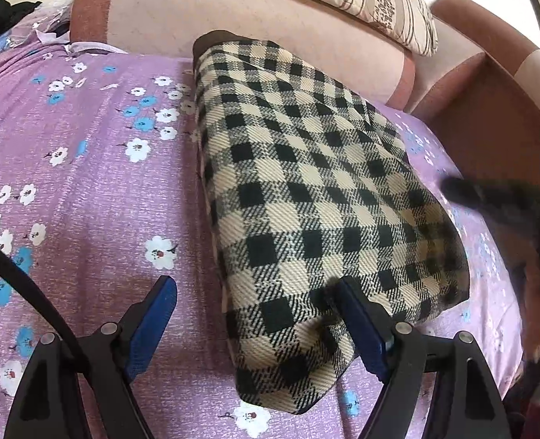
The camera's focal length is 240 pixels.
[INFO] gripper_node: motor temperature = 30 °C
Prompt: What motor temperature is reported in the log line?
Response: The reported motor temperature is 30 °C.

Prompt: Which is nearer in depth, the point at (175, 185) or the folded checked garment at (313, 204)?
Response: Closer: the folded checked garment at (313, 204)

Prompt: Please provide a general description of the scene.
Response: A black and cream checked fabric item lies on a purple sheet printed with white and blue flowers. Dark gripper fingers are visible along the lower edge of the photo, and padded, brownish upholstery-like surfaces appear in the background.

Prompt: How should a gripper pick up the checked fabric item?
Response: It should pinch a raised fold of the fabric gently and lift slowly so that the sheet beneath is not pulled along.

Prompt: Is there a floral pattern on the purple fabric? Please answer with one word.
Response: Yes

